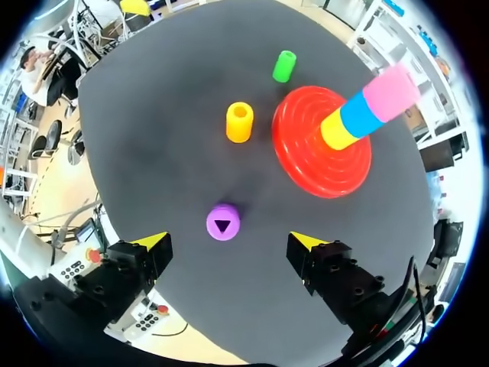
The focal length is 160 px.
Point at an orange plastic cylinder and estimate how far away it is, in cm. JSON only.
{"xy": [240, 111], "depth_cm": 16.2}
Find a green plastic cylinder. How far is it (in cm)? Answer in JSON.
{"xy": [286, 63], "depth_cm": 18.0}
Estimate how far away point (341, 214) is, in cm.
19.5
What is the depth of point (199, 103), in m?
0.215
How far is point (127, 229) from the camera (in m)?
0.192
